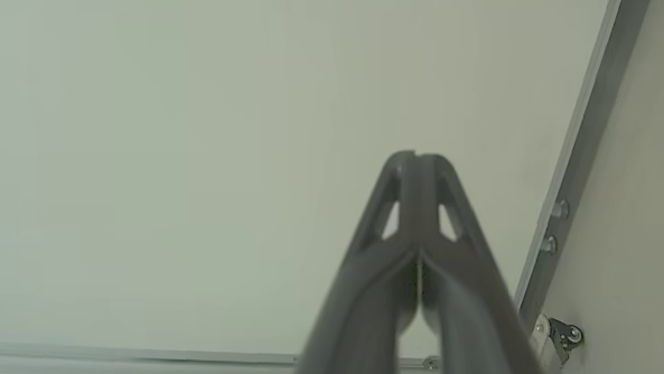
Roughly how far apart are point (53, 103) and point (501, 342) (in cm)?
95.2

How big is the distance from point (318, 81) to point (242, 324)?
536mm

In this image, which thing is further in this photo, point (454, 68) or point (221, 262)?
point (221, 262)

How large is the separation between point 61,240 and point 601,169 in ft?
3.151

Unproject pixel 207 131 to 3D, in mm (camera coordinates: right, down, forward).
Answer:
(-200, -91, 916)

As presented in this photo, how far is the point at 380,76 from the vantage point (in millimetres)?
860

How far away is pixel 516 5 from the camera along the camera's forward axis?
791mm

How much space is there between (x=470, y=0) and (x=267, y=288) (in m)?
0.652

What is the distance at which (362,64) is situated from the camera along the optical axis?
2.789ft

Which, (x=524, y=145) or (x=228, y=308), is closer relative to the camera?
(x=524, y=145)

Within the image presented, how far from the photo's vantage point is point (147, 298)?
1.105 m

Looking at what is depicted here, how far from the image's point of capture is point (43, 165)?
952 millimetres

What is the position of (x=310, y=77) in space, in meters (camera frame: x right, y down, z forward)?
(-0.033, -0.172, 0.863)

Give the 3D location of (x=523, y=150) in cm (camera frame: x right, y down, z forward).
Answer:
(33.6, -6.2, 93.0)

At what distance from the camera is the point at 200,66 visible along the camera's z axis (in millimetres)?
856

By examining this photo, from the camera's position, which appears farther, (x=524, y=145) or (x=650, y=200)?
(x=524, y=145)

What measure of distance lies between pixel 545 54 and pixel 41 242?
0.923m

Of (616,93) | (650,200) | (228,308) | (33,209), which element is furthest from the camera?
(228,308)

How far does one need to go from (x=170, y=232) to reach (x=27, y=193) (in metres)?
0.239

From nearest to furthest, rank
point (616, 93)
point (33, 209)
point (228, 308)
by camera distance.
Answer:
point (616, 93) → point (33, 209) → point (228, 308)

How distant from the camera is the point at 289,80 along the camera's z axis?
866 millimetres

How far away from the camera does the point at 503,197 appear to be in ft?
3.225

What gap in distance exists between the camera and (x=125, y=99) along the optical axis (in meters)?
0.886
